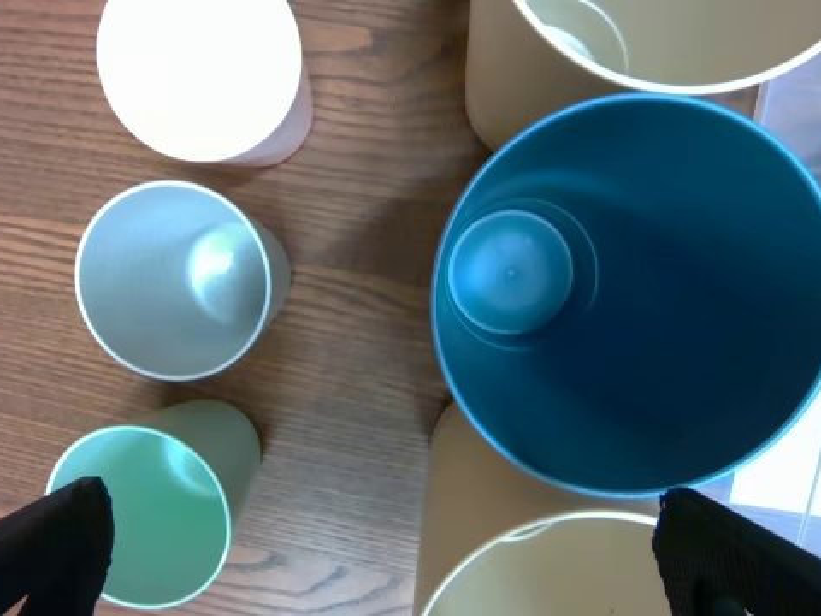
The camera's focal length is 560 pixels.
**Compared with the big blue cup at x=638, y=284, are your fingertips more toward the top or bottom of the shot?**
Bottom.

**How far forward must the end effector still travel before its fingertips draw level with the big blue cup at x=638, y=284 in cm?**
Approximately 12.8 cm.

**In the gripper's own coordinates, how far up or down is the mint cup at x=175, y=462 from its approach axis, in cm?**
13.7 cm down.

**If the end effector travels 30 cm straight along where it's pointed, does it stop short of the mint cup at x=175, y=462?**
No.

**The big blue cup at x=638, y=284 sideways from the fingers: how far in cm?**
9.8 cm to the right.

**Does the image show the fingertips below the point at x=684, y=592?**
No.

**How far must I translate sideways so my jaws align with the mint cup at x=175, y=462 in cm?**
11.7 cm to the left.

